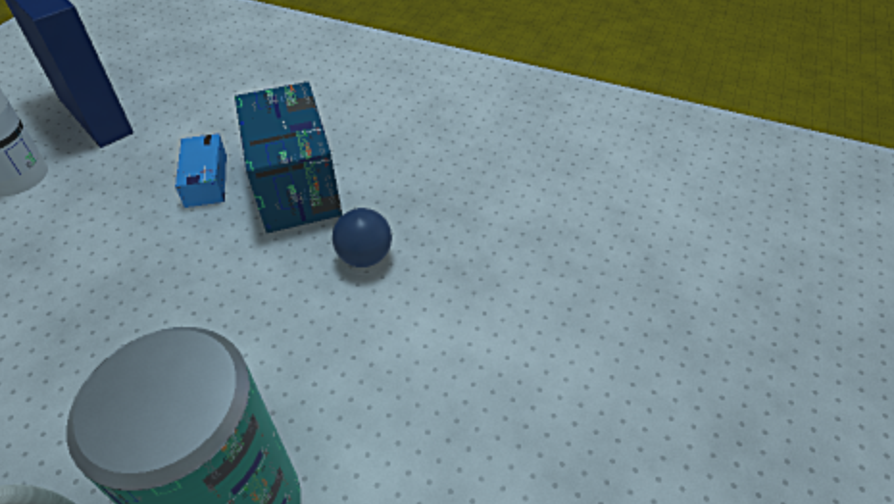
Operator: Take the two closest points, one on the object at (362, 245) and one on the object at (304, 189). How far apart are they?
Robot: approximately 2.3cm
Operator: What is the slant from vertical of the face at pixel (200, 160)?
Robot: approximately 90 degrees
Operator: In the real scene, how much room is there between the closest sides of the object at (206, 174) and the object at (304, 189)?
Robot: approximately 2.1cm
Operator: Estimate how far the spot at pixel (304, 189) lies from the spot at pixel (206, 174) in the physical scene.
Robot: approximately 8.4cm
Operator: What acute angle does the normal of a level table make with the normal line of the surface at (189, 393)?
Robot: approximately 0 degrees
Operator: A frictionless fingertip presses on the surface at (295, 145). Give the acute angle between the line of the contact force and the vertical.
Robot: approximately 0 degrees
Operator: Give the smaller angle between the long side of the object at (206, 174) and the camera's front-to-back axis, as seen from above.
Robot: approximately 11 degrees
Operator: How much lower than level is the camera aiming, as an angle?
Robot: approximately 50 degrees
